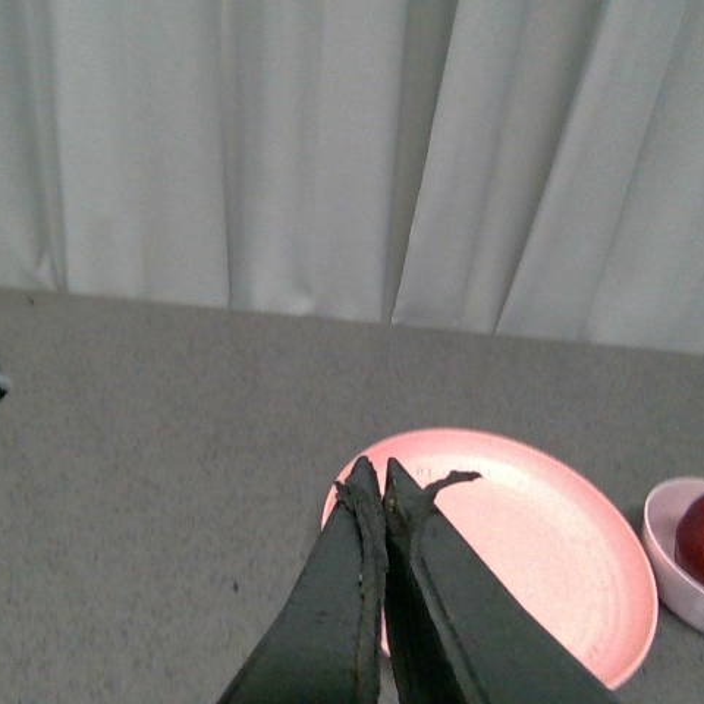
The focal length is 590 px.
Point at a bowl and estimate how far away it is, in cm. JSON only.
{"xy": [694, 602], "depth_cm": 38.1}
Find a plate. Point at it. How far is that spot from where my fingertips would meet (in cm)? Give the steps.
Where the fingertips would meet: pixel (373, 467), depth ≈ 10.2 cm
Plate: pixel (544, 528), depth ≈ 45.1 cm
Ahead = object depth − fingertip depth = 45.1 − 10.2 = 34.9 cm
Right of the fingertips ≈ 16.8 cm
Down from the fingertips ≈ 11.1 cm
Total distance = √(ahead² + right² + down²) = √(34.9² + 16.8² + 11.1²) = 40.3 cm
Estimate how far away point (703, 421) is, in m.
0.595
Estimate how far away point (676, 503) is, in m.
0.449
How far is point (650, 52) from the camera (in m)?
0.530
